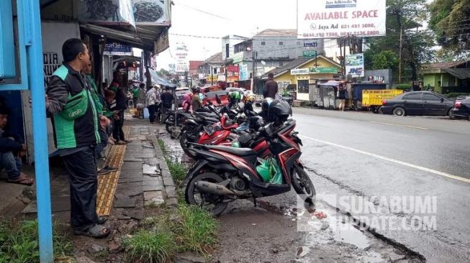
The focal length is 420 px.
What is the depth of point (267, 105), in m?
6.441
